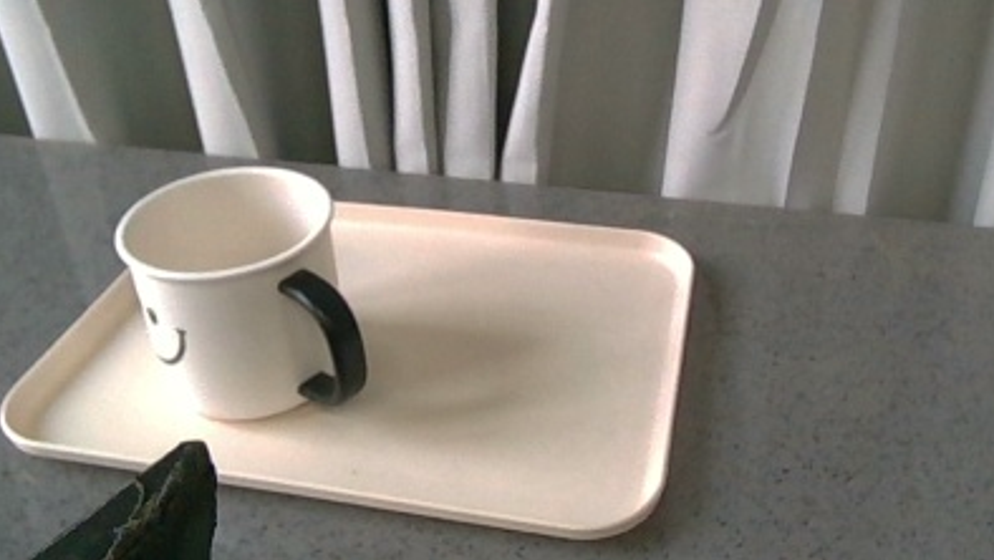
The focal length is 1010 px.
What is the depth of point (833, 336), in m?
0.51
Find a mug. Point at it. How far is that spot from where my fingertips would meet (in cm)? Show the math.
Where the fingertips would meet: pixel (629, 476), depth ≈ 10.0 cm
Mug: pixel (228, 238), depth ≈ 48.9 cm
Forward = object depth - fingertip depth = 48.9 - 10.0 = 38.9 cm
Right of the fingertips ≈ -16.5 cm
Down from the fingertips ≈ -2.9 cm
Distance = √(forward² + right² + down²) = √(38.9² + (-16.5)² + (-2.9)²) = 42.4 cm
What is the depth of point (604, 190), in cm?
65.4
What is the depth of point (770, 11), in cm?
53.3
